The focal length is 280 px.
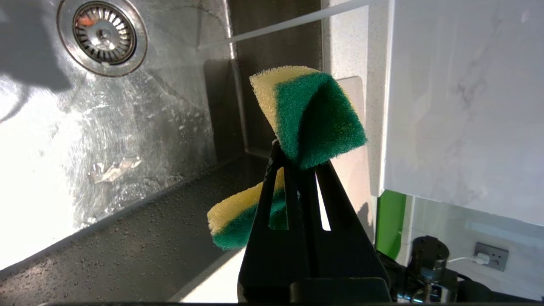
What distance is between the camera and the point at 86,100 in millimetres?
394

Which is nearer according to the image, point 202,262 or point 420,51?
point 202,262

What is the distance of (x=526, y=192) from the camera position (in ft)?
1.688

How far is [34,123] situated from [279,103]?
398mm

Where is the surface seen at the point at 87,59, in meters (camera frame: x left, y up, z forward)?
(0.257, 0.136, 0.388)

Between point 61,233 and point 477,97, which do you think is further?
point 477,97

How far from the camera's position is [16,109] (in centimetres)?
33.9

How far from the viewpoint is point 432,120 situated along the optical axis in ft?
1.862

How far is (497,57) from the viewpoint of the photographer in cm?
46.9

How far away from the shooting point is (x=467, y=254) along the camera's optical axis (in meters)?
0.982

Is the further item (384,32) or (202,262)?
(384,32)

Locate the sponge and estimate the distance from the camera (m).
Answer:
[314, 115], 0.104 m

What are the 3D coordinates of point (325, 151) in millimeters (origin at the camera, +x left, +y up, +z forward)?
(-20, 2, 102)

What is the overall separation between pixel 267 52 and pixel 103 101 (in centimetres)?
29.3

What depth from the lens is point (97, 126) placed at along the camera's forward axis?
40.7cm

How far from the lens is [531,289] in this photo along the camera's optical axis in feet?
2.964

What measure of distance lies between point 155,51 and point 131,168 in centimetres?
19.6

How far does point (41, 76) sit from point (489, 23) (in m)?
0.672
